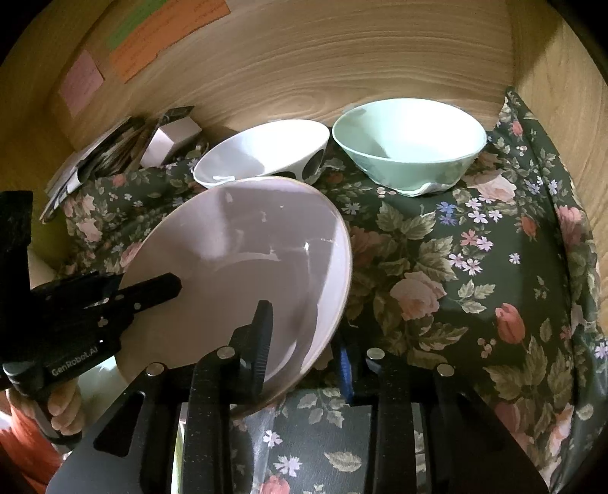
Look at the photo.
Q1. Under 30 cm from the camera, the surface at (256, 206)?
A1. Yep

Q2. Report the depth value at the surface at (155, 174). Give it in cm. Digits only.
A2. 23.8

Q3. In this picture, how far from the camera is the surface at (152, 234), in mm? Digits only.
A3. 155

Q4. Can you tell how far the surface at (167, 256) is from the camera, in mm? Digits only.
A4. 159

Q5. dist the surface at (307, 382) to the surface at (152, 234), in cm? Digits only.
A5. 15.0

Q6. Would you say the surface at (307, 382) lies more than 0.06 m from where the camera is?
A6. Yep

